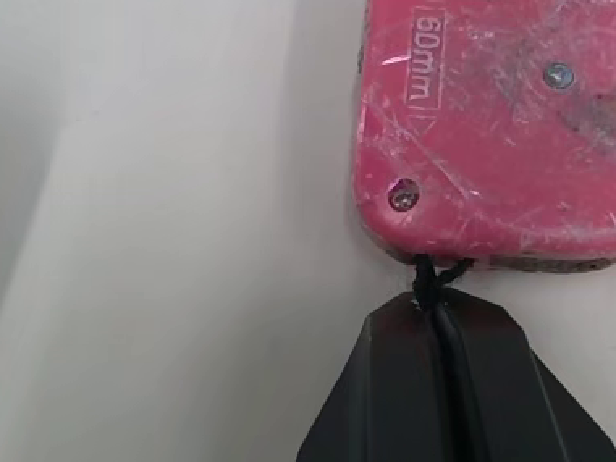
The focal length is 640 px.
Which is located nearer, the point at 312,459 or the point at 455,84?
the point at 312,459

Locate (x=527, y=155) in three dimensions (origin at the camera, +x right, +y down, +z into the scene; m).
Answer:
(0.033, -0.011, 0.093)

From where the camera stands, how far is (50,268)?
10.8cm

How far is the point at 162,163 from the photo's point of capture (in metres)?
0.114

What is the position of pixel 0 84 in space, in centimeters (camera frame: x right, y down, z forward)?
(-5.5, -2.6, 12.0)

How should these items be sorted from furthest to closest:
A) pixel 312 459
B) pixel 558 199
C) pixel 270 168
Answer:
pixel 270 168 > pixel 558 199 > pixel 312 459

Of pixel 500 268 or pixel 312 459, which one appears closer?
pixel 312 459

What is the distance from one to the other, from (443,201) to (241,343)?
3.9cm

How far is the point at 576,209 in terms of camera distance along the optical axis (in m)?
0.090

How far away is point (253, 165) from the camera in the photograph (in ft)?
0.371

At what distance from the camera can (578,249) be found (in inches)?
3.52

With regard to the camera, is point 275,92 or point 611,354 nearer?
point 611,354

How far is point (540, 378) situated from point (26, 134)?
95mm

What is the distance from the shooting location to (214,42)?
0.401 ft

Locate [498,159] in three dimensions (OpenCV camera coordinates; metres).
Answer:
(0.029, -0.011, 0.093)

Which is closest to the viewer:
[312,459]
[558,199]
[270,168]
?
[312,459]

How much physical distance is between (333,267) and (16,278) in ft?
0.170

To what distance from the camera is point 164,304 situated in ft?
0.345

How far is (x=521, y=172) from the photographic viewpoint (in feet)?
0.303

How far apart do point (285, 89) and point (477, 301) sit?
0.175ft

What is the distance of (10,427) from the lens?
0.326 ft

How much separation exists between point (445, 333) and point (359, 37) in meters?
0.064

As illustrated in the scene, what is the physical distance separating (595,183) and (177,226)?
0.067 m
